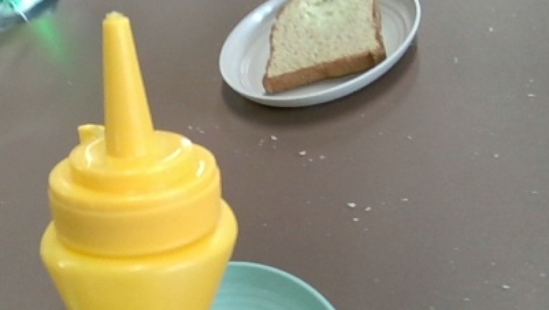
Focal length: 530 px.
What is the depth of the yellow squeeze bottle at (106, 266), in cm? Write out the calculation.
Actual span ≈ 3.8 cm
Edges: (41, 250), (213, 294)
Span in the image = sqrt((213 - 41)^2 + (294 - 250)^2) = 178 px
Depth = focal length * actual span / span in the image = 530 * 3.8 / 178 = 11.3 cm
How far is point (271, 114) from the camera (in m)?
0.506
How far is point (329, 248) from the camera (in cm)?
38.3
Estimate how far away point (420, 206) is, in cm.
37.7
